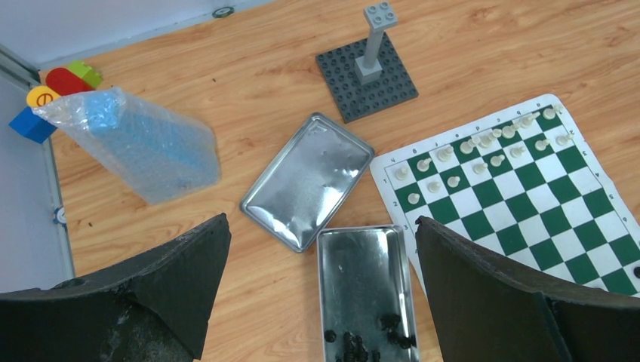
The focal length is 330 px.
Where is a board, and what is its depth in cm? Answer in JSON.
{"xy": [539, 209], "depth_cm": 48.0}
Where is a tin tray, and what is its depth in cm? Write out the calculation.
Pixel: (296, 195)
Edges: (268, 232), (346, 130)
Span in the image = √((346 − 268)² + (232 − 130)²) = 128 px
Actual span ≈ 19.3 cm
Depth = focal length × actual span / span in the image = 330 × 19.3 / 128 = 49.8 cm
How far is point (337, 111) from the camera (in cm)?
52.1
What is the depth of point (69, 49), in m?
0.542
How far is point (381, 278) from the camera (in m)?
0.455
